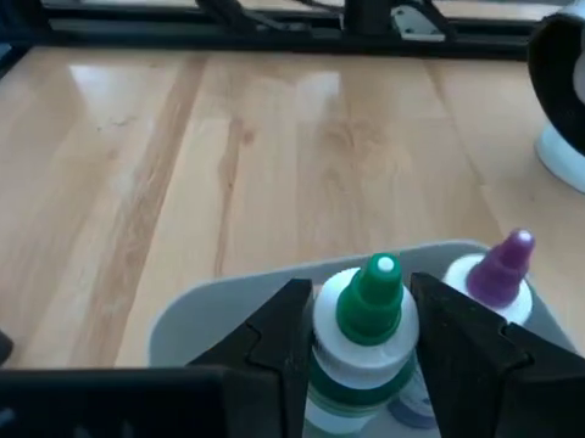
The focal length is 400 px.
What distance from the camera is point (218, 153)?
31.6 centimetres

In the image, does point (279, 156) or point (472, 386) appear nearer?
point (472, 386)

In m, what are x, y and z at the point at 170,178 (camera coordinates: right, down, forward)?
(-0.089, -0.030, 0.297)

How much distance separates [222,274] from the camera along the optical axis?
0.240 metres

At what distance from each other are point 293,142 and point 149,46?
218 millimetres

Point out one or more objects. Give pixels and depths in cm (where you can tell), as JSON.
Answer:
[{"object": "upright green-tipped food coloring bottle", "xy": [367, 319], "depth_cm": 8.5}, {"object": "clear tray", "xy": [194, 309]}]

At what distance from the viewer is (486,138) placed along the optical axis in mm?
332

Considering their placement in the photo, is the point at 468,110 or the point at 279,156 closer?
the point at 279,156

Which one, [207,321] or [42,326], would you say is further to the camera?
[42,326]

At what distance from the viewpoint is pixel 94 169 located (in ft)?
0.995

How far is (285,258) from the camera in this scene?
0.813ft

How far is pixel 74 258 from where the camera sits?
0.249 metres

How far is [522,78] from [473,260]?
0.373 metres

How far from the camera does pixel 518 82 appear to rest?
0.396 m

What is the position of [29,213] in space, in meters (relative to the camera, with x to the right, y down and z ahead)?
(-0.173, -0.004, 0.274)

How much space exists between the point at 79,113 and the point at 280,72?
186 millimetres

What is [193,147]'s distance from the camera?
320mm

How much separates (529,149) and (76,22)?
1.541 feet
